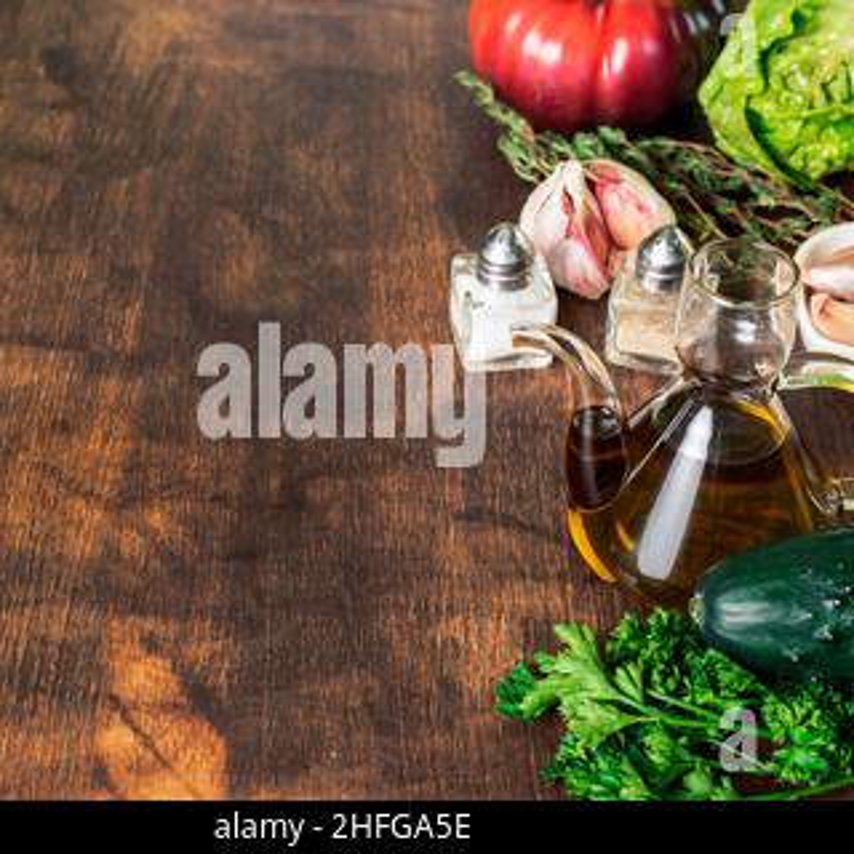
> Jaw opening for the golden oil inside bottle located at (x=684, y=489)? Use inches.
I'd estimate 3.5 in.
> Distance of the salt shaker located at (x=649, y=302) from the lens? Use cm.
Its depth is about 114.7 cm.
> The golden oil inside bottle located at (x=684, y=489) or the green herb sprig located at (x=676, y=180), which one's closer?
The golden oil inside bottle is nearer.
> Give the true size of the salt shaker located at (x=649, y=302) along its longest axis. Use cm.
Roughly 5.8 cm at its longest.
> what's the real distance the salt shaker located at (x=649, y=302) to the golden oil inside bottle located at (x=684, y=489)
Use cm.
Somewhere around 15.2 cm.
